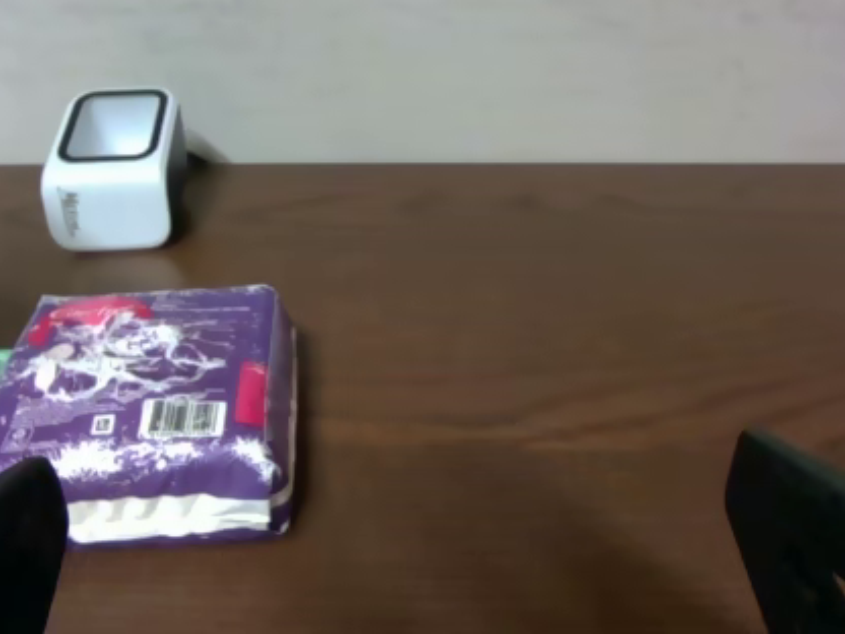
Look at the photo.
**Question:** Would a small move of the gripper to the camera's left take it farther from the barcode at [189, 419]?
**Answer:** no

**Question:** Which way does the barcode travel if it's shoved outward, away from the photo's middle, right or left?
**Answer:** left

